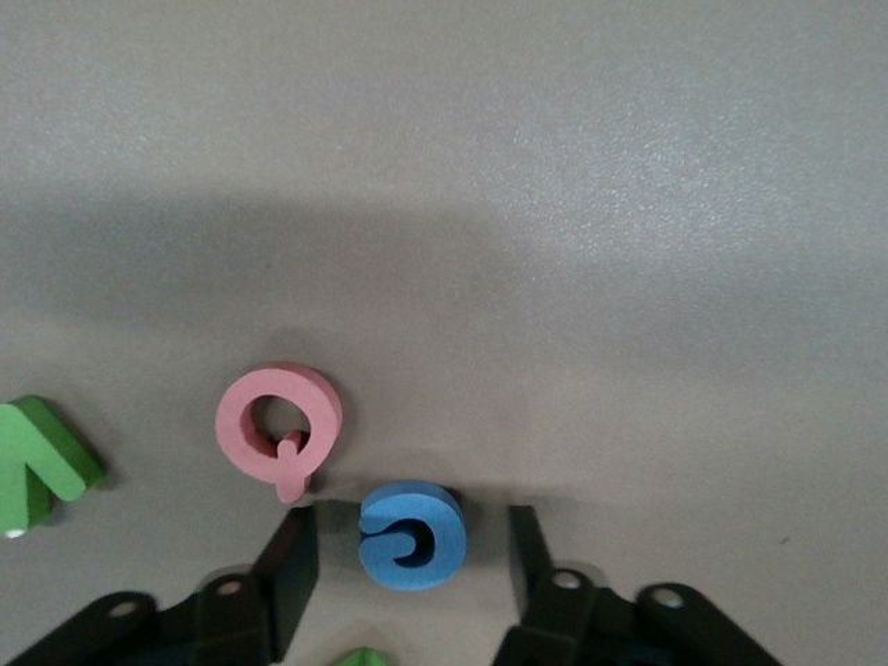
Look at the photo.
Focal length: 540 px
the blue curled letter grip opening - 0.030 m.
